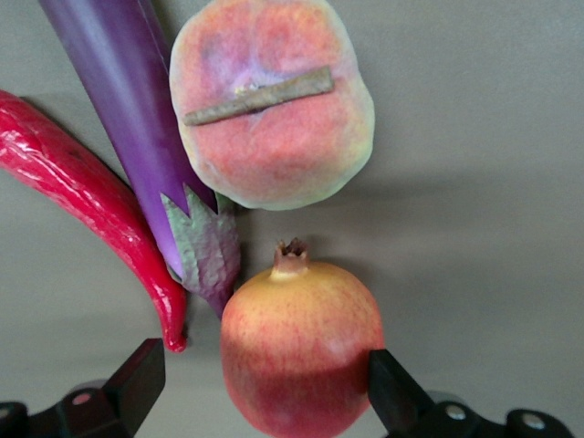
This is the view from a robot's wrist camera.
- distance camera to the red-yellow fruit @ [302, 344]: 13.3 centimetres.
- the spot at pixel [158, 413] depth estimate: 22.5 centimetres.
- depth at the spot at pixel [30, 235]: 19.8 centimetres.
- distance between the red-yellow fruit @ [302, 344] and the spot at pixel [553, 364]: 16.9 centimetres.
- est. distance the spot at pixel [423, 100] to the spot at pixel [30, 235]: 22.5 centimetres.
